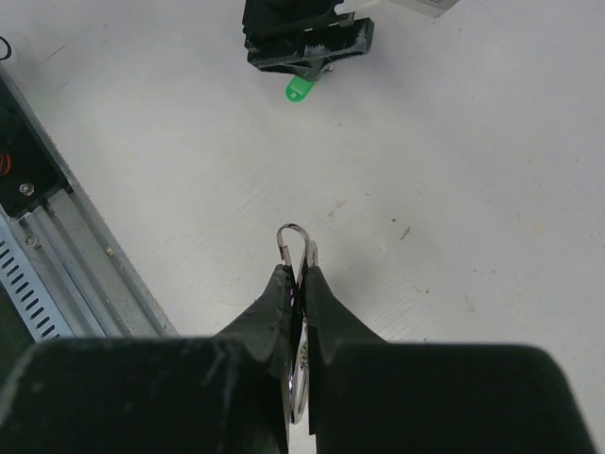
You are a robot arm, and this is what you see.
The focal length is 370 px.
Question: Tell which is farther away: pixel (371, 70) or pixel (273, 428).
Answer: pixel (371, 70)

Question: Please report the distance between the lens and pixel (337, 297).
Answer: 344 mm

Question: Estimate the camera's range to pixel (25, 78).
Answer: 415 mm

